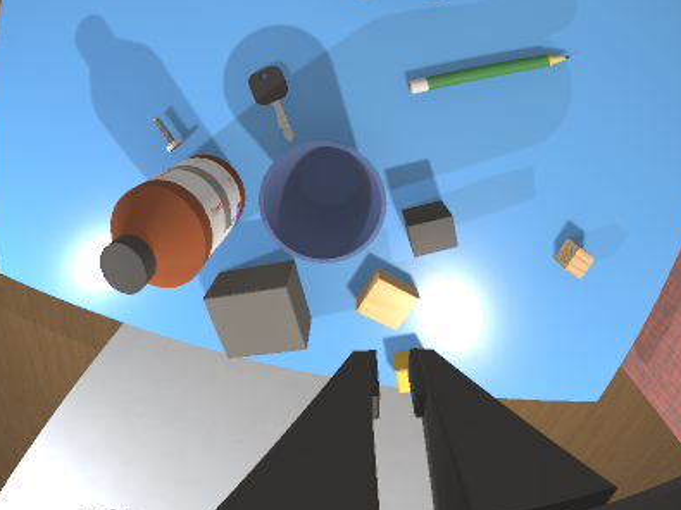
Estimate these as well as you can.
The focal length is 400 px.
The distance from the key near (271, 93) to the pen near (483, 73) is 16.0 centimetres.
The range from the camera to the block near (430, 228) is 28.5 centimetres.
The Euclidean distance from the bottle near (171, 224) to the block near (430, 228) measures 17.5 centimetres.
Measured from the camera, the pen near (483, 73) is 26.3 centimetres away.
